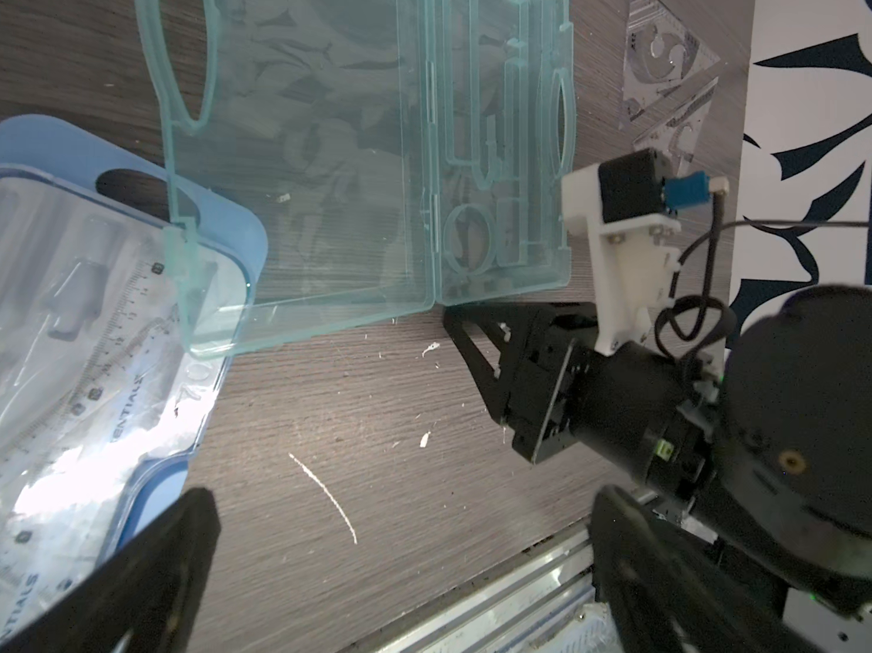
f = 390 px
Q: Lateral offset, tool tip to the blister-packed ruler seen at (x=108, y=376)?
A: 110 millimetres left
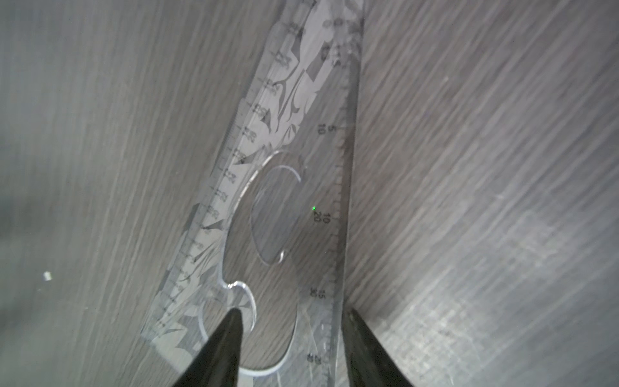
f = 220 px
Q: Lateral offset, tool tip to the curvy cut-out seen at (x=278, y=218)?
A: 11 millimetres left
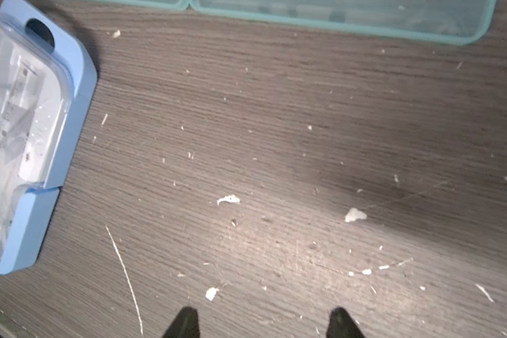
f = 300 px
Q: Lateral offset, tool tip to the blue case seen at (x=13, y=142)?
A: 193 millimetres left
